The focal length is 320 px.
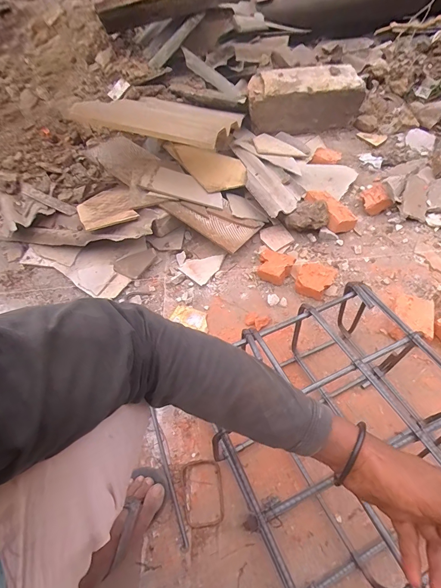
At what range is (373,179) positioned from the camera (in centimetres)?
109.7

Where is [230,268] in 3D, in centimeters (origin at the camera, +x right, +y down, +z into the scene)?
(2.8, -7.2, 90.3)

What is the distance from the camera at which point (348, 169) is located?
1.07 m

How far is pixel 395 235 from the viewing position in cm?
93.0

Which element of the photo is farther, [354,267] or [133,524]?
[354,267]

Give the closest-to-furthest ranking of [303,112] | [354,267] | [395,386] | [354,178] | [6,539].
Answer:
[6,539] < [395,386] < [354,267] < [354,178] < [303,112]

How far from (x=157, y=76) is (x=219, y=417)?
4.580 ft

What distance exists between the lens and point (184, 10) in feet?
3.79

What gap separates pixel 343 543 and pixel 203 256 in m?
0.70

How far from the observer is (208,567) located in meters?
0.53

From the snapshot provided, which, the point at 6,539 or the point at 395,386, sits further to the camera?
the point at 395,386

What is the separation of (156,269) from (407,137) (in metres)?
1.01

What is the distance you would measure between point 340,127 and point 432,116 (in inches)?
12.05

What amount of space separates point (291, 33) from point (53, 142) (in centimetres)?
127.7

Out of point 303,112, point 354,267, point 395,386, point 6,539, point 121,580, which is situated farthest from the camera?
point 303,112

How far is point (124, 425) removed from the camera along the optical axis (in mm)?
309

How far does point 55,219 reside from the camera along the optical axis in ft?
3.19

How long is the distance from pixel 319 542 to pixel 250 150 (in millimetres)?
1112

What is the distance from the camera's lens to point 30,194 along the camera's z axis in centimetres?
96.8

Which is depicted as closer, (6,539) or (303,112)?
(6,539)

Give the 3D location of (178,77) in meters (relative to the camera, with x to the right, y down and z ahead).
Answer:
(-0.172, -0.879, 1.308)

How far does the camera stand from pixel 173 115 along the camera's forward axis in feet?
3.62

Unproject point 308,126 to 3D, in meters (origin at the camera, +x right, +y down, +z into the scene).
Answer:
(0.332, -0.633, 1.218)
